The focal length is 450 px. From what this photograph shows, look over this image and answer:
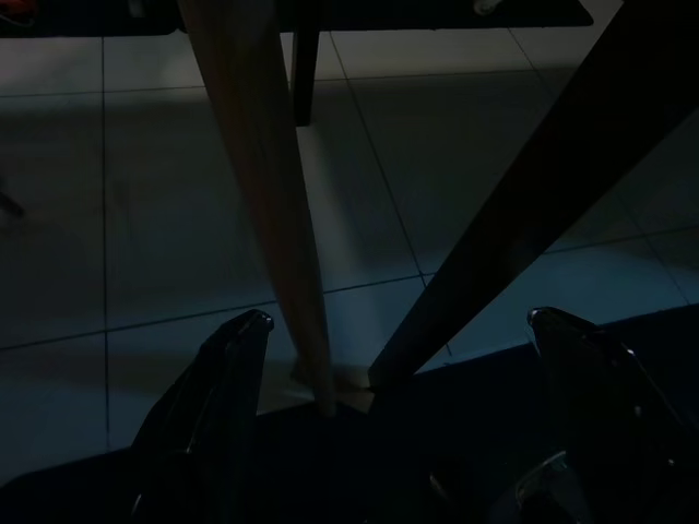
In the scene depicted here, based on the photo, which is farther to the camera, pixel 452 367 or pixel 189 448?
pixel 452 367

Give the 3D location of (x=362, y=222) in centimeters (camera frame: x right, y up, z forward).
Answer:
(1.2, 9.2, 91.4)

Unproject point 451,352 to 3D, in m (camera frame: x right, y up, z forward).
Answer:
(0.176, -0.158, 0.810)

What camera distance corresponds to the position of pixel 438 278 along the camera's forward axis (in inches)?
17.61

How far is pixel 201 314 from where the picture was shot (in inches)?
30.39

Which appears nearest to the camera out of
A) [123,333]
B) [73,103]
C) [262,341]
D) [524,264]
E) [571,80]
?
[262,341]

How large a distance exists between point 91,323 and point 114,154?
0.374m

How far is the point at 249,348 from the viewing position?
9.8cm

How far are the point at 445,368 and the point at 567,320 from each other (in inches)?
28.03

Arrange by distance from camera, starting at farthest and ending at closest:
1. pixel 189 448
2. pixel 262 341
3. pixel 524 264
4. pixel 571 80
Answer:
pixel 524 264, pixel 571 80, pixel 262 341, pixel 189 448

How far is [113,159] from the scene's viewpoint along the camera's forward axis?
0.894 meters

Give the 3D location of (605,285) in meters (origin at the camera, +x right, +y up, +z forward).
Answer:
(0.534, -0.040, 0.936)

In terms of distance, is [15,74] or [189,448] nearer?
[189,448]

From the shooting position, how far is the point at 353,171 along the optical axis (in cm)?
97.0

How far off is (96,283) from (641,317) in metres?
1.070

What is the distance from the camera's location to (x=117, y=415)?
0.665m

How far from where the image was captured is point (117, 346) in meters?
0.721

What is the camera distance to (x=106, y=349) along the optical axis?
0.715m

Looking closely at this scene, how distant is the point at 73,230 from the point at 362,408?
0.630m

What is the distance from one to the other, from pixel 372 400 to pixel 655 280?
0.704 m

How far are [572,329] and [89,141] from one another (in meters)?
1.049

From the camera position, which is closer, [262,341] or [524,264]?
[262,341]

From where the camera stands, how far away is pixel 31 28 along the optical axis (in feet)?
3.333
